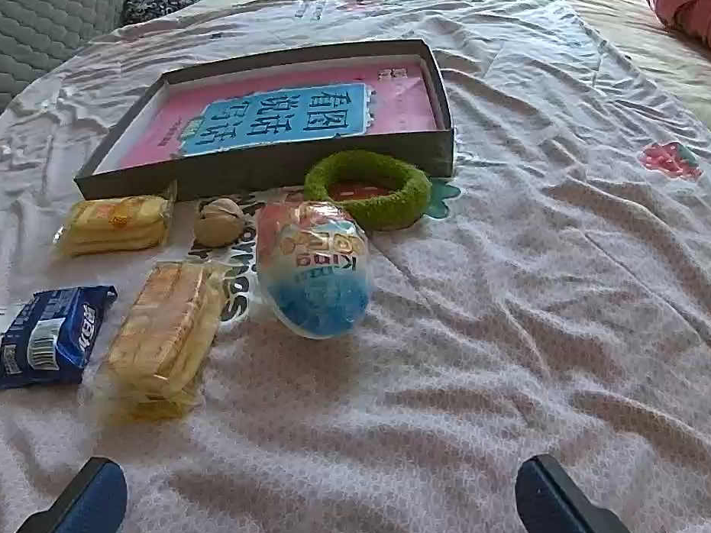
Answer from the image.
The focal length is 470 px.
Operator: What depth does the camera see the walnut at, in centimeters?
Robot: 28.8
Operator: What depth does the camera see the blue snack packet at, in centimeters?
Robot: 23.3
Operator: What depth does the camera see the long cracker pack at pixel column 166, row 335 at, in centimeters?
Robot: 20.2
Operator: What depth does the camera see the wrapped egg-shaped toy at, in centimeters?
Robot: 19.5
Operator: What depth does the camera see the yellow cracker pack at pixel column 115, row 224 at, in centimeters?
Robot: 29.9
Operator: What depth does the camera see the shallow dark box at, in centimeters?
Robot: 33.2
